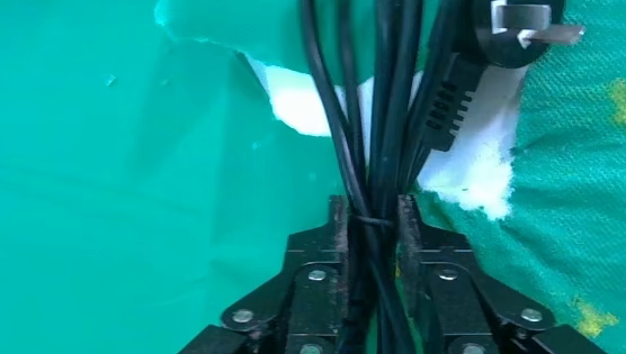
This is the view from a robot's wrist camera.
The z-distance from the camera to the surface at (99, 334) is 10 inches.
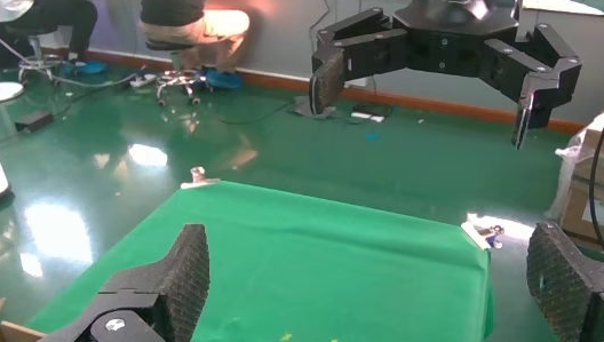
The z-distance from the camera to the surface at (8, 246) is 83 inches.
